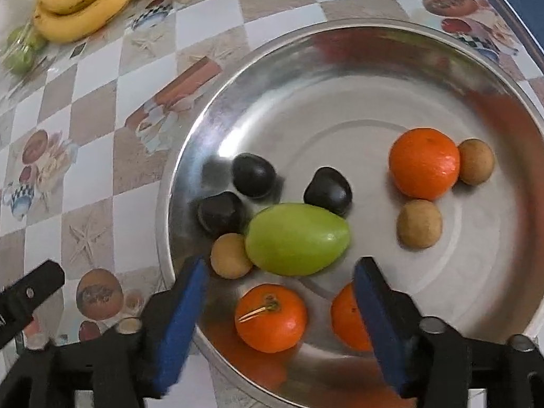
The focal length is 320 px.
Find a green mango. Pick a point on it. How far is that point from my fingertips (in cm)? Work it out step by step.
Where the fingertips would meet: pixel (279, 270), depth ≈ 12.9 cm
Green mango: pixel (292, 238), depth ≈ 15.4 cm
Forward = object depth - fingertip depth = 15.4 - 12.9 = 2.5 cm
Right of the fingertips ≈ 0.6 cm
Down from the fingertips ≈ -0.9 cm
Straight-line distance = sqrt(forward^2 + right^2 + down^2) = sqrt(2.5^2 + 0.6^2 + (-0.9)^2) = 2.7 cm
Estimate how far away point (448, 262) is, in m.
0.16
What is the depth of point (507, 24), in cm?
19.8
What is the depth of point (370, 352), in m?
0.15
